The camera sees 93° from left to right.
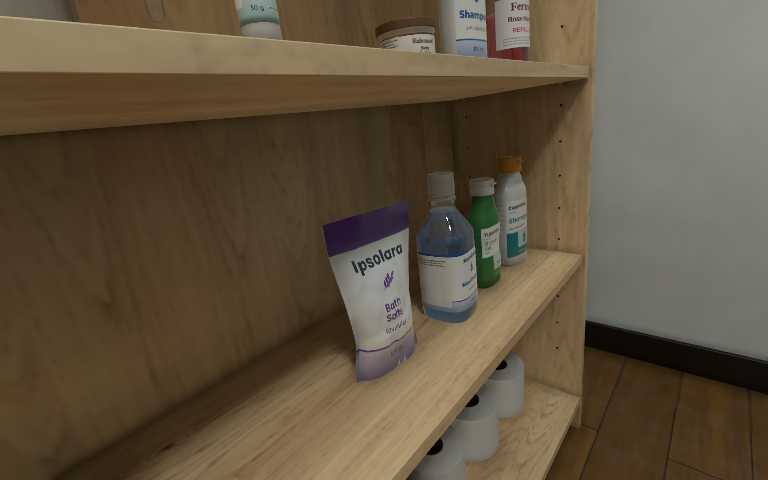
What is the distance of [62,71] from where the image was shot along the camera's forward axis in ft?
0.440

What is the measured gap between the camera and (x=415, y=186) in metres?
0.751

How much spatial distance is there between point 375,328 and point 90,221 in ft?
1.018

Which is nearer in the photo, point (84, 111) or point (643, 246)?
point (84, 111)

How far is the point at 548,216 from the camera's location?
2.442ft

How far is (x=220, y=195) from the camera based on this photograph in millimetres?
457

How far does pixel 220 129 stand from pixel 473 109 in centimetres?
53.0

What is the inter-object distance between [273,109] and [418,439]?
38.0 cm

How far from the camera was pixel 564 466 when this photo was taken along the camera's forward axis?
0.764 metres

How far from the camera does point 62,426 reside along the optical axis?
365 millimetres

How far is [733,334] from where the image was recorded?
0.886 m

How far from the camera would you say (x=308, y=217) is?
0.560 m

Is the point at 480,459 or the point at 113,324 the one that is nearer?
the point at 113,324

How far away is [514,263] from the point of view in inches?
27.85

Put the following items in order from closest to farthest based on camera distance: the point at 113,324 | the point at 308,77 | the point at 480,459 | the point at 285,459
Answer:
the point at 308,77 → the point at 285,459 → the point at 113,324 → the point at 480,459

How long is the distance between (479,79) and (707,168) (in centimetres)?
76.7

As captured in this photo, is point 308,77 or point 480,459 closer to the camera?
point 308,77

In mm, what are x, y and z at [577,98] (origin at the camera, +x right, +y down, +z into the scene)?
(341, -249, 648)

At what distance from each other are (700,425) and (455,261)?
77.7cm

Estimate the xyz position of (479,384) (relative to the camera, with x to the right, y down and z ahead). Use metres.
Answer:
(0.112, 0.169, 0.431)

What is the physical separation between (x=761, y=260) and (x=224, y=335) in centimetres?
109.8

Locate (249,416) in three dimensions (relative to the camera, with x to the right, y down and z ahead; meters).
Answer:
(-0.151, 0.198, 0.412)

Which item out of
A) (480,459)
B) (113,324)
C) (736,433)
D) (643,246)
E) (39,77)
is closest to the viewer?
(39,77)
